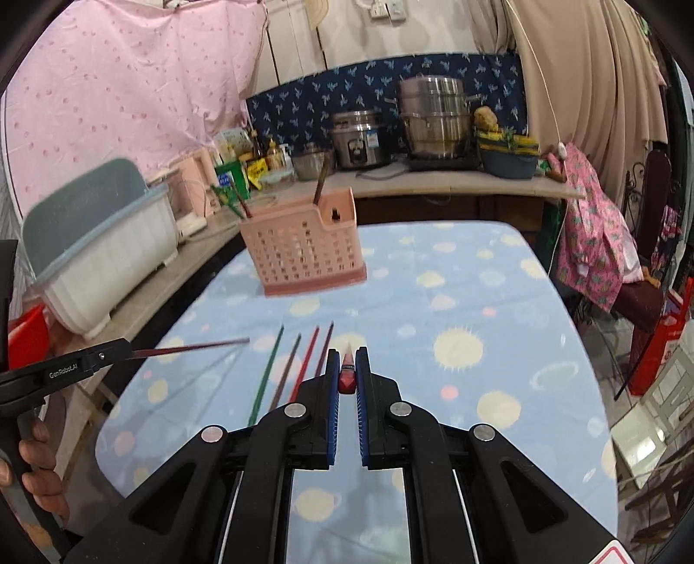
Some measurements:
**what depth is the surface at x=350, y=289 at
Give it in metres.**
Looks like 0.435 m.

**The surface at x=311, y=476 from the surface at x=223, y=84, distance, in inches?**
roughly 58.3 in

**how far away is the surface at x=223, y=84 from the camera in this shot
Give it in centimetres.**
About 90.5 cm.

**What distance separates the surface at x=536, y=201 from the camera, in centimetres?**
About 74.1 cm.

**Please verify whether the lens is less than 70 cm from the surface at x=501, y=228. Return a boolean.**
true

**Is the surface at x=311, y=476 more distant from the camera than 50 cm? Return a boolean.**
false

